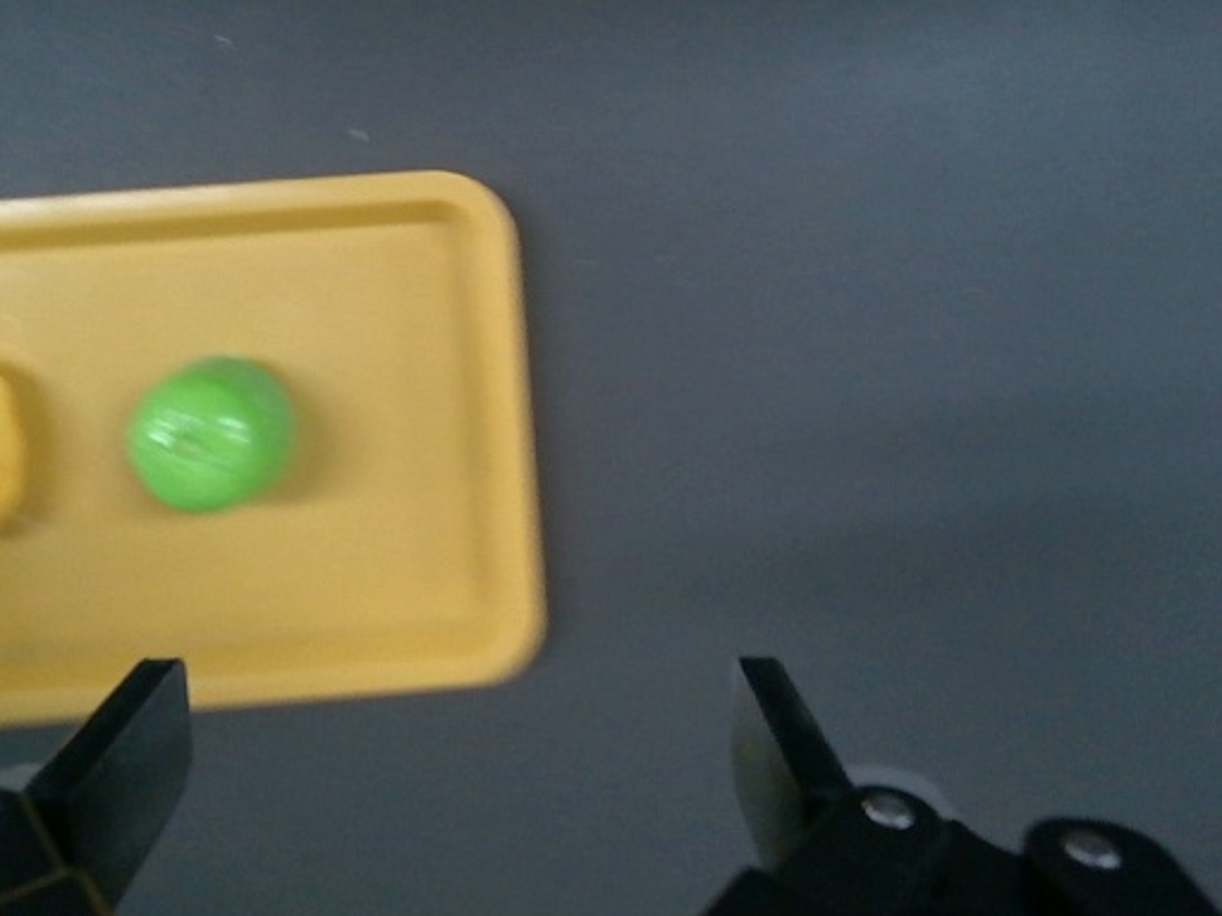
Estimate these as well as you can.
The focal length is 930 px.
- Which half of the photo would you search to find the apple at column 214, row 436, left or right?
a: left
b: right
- a
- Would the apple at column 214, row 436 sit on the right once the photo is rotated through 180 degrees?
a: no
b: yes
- b
